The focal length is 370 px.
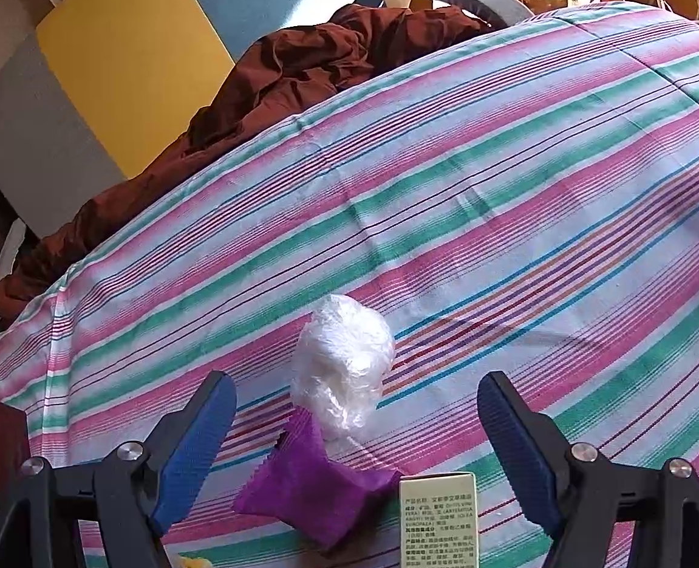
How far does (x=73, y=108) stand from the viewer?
62.4cm

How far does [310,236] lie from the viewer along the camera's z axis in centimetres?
25.3

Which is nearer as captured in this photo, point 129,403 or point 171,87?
point 129,403

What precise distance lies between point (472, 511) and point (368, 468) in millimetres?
63

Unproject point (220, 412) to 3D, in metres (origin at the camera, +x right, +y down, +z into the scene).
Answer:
(-0.038, 0.038, 0.100)

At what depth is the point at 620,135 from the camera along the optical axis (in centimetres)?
20.5

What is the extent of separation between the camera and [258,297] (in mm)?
241

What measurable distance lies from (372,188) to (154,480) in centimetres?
22.8

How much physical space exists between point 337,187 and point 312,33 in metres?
0.33

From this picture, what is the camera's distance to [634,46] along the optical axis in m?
0.24

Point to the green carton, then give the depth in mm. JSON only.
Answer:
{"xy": [440, 547], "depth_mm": 110}

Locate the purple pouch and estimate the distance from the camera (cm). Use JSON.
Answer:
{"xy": [322, 492], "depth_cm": 13.9}

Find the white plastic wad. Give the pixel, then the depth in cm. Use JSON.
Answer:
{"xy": [343, 364], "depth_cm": 16.3}

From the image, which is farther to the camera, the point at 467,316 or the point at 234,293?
the point at 234,293

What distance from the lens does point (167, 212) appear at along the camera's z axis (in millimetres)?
334

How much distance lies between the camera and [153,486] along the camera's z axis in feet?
0.21

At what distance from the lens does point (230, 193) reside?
0.31 meters

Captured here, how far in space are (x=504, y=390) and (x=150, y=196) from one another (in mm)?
394

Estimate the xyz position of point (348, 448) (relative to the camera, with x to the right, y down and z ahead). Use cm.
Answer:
(-0.1, 8.2, 17.3)

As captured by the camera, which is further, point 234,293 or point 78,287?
point 78,287
